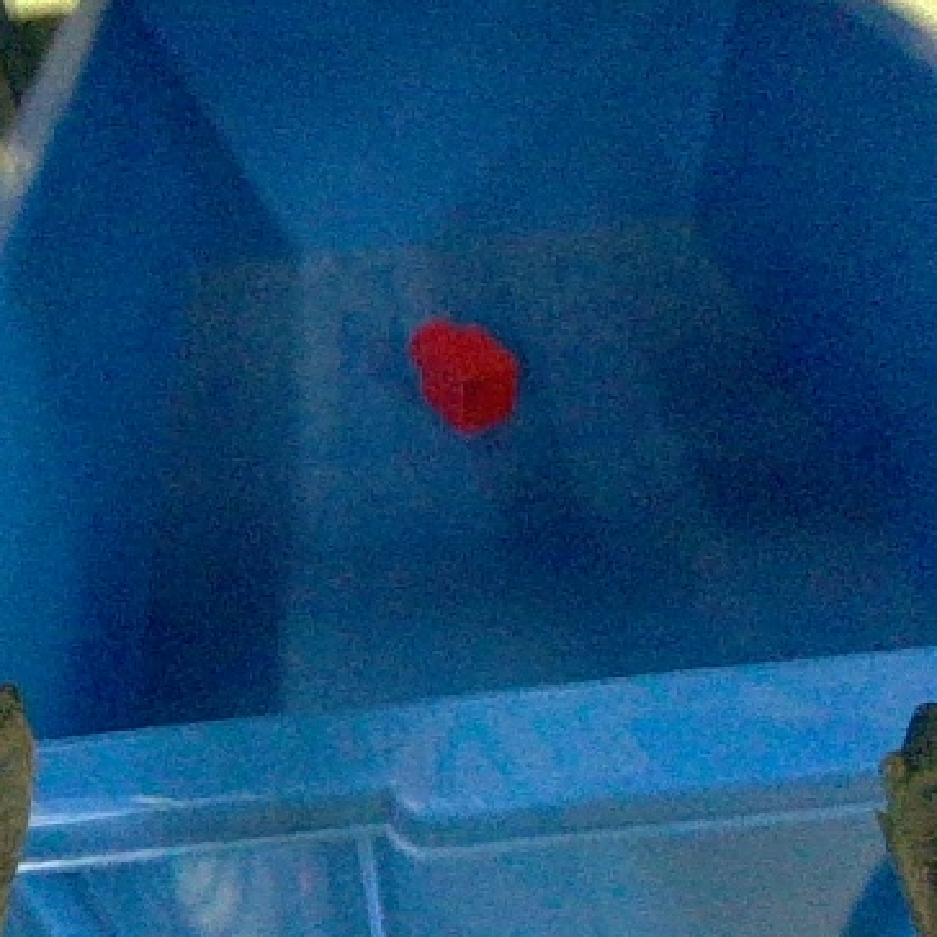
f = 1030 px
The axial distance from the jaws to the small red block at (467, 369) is 37.8 cm.
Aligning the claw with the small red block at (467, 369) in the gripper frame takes 2.9 cm to the right and 12.5 cm down.
